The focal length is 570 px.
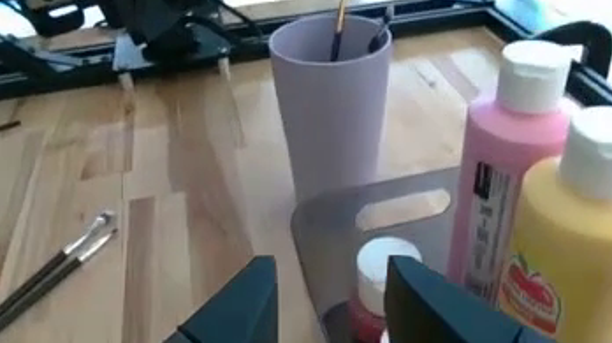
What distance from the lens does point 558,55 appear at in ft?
0.785

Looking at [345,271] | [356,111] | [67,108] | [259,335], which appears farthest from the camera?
[67,108]

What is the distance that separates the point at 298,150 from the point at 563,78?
0.615 feet

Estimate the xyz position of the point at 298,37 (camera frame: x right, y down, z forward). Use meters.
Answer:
(-0.006, -0.090, 0.384)

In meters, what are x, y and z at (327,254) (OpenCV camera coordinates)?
(0.012, 0.046, 0.321)

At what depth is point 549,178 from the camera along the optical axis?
210mm

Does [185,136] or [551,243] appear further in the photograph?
[185,136]

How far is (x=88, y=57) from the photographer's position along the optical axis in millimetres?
636

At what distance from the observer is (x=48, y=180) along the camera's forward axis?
0.476 meters

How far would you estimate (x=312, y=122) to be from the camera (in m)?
0.364

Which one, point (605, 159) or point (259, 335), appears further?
point (605, 159)

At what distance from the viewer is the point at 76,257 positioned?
1.288ft

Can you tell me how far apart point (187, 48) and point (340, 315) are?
1.260 feet

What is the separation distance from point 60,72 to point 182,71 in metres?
0.129

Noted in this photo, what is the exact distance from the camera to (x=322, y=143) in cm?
37.3

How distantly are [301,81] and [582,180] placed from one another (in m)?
0.188

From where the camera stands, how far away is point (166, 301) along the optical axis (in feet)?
1.180

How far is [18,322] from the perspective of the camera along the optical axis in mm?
351

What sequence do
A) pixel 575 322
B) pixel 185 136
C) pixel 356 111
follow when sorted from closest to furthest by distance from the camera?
1. pixel 575 322
2. pixel 356 111
3. pixel 185 136

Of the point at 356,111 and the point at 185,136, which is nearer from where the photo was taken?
the point at 356,111

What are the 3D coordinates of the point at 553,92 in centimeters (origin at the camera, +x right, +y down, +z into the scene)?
(10.1, -3.2, 23.8)

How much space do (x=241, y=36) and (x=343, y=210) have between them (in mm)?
404

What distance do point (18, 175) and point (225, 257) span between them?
223 millimetres
